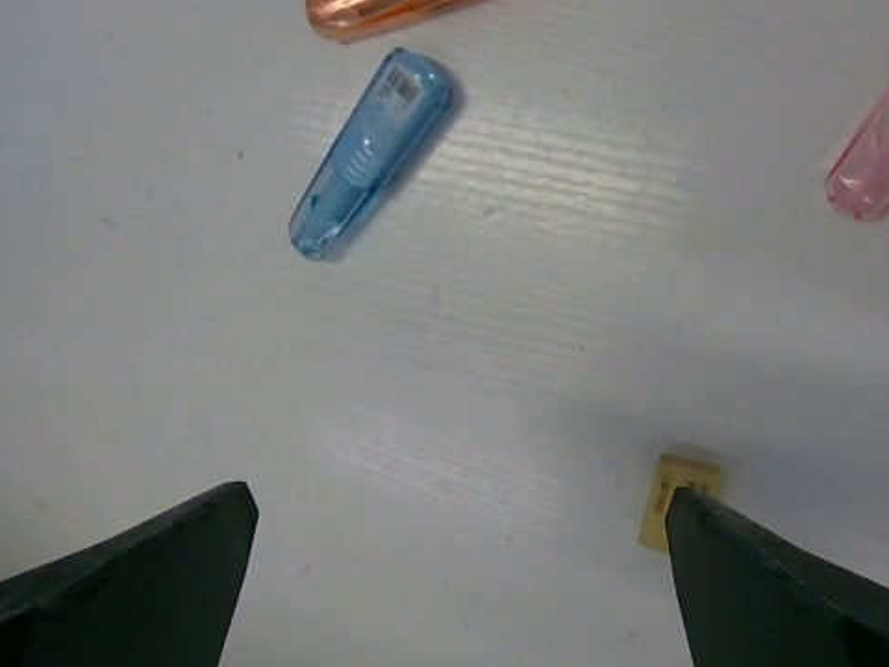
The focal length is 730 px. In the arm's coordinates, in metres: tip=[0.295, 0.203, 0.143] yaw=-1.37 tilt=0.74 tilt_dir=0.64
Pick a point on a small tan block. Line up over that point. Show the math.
Small tan block: at (676, 471)
Spot straight below the gripper: (595, 394)
Offset right in the picture ≈ 0.032 m
Offset up in the picture ≈ -0.024 m
Picture right, in the arm's axes = (cos(yaw), sin(yaw)) = (cos(-1.37), sin(-1.37)) = (0.199, -0.980)
Picture up, in the arm's axes = (-sin(yaw), cos(yaw)) = (0.980, 0.199)
Move = offset right * picture right + offset up * picture up = 0.032 * (0.199, -0.980) + (-0.024) * (0.980, 0.199) = (-0.017, -0.036) m
New position = tip + move = (0.295, 0.203) + (-0.017, -0.036) = (0.278, 0.167) m
Length of the move = sqrt((-0.017)^2 + (-0.036)^2) = 0.040 m
Lined up before moving (within 0.02 m)? 0.040 >= 0.02, so no
